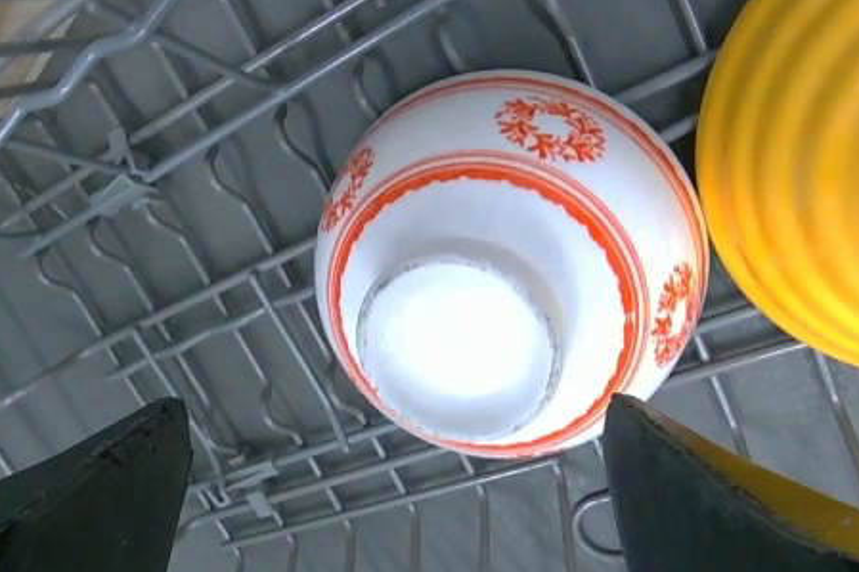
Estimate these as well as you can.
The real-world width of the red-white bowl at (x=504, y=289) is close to 9.9 cm.
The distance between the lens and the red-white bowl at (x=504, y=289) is 16.4 cm.
